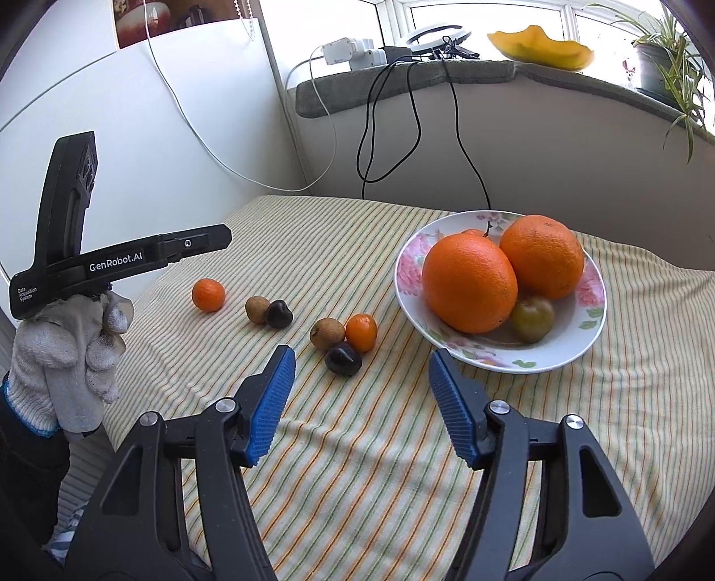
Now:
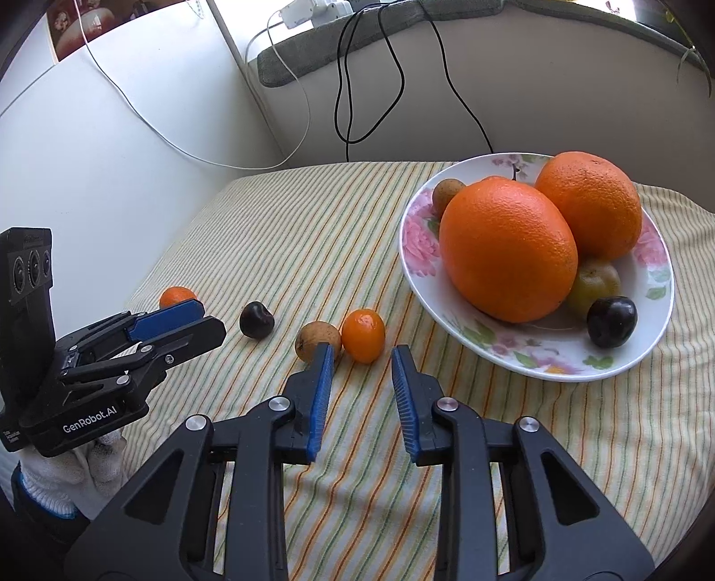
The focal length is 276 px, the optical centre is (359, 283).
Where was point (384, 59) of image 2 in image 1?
[406, 111]
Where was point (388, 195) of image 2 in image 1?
[392, 233]
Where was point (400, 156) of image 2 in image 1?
[408, 199]
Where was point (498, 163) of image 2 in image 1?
[481, 218]
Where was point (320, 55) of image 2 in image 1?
[352, 97]
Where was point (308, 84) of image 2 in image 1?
[338, 121]
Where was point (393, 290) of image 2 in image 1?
[387, 303]
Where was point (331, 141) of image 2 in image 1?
[351, 177]
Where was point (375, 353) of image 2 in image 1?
[369, 345]
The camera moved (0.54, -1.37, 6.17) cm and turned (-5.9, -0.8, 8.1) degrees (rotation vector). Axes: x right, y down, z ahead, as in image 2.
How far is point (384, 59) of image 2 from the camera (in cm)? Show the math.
Match in image 1: (406, 111)
Lens distortion: too large to triangulate
Depth by eye ≈ 29.3 cm
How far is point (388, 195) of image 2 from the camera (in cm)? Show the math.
Match in image 1: (392, 233)
Lens distortion: small
With the camera's turn undone = (392, 233) rotated by (5.9, 0.8, -8.1) degrees = (387, 198)
Parallax in y = 198 - 195 = 3 px, too small to triangulate
Depth by eye ≈ 24.3 cm
